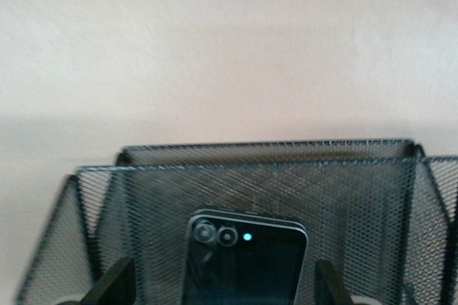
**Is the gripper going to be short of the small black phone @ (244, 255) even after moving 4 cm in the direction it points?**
No.

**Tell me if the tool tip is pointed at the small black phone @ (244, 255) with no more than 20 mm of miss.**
Yes.

